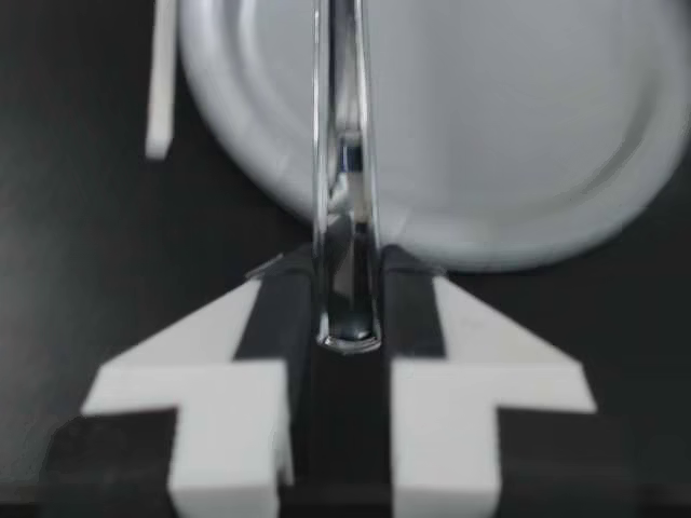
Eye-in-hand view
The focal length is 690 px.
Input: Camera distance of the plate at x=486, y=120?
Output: I'd say 332 mm.
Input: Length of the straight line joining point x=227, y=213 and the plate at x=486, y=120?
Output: It's about 133 mm.
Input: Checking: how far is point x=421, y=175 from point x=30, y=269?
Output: Around 170 mm, point to point.
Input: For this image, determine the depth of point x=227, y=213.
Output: Point x=227, y=213 sits about 296 mm away.
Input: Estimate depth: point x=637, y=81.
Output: It's 346 mm away.
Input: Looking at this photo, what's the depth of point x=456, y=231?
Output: About 294 mm.
